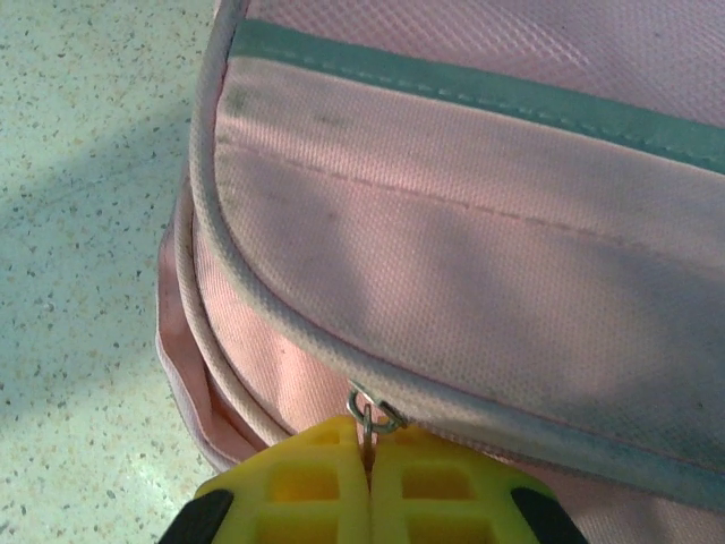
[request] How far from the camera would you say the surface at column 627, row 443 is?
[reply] Roughly 7.4 centimetres.
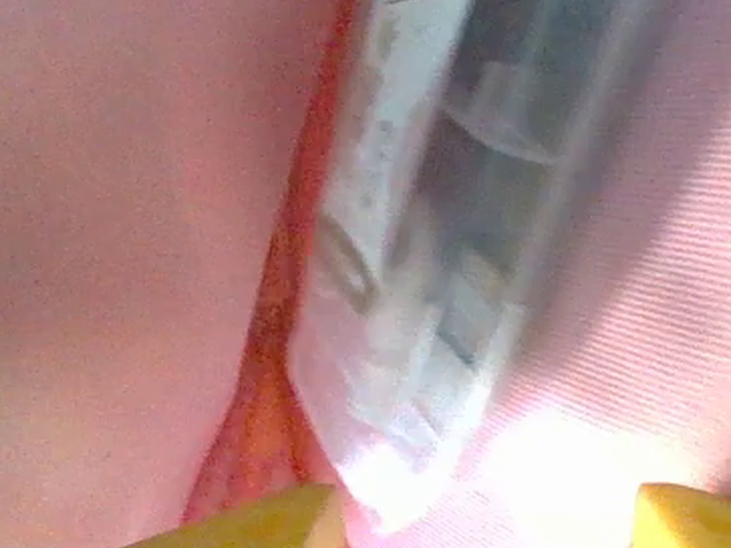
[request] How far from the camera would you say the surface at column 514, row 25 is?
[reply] Roughly 9.3 centimetres.
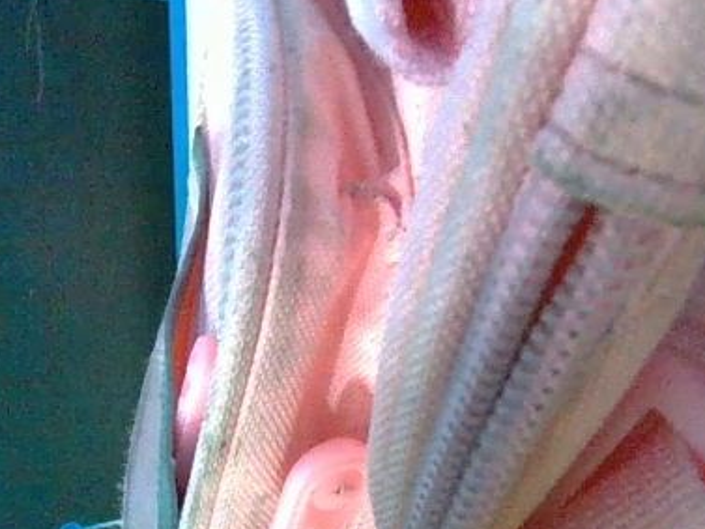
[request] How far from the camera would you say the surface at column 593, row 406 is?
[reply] Roughly 6.3 centimetres.
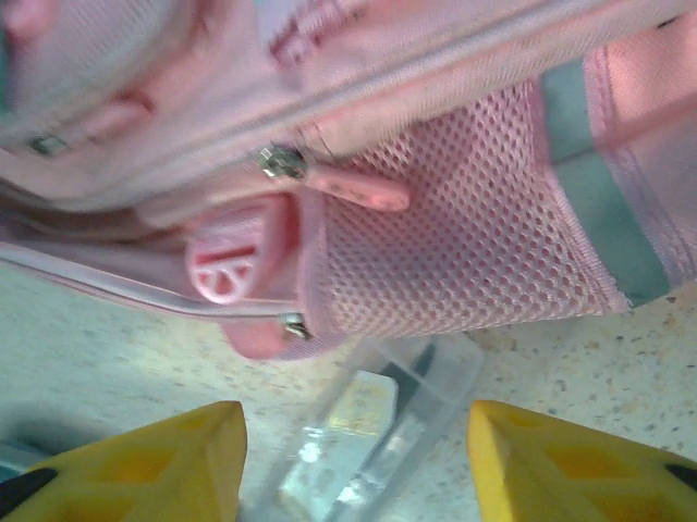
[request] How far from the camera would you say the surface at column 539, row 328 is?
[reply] Roughly 16.5 centimetres.
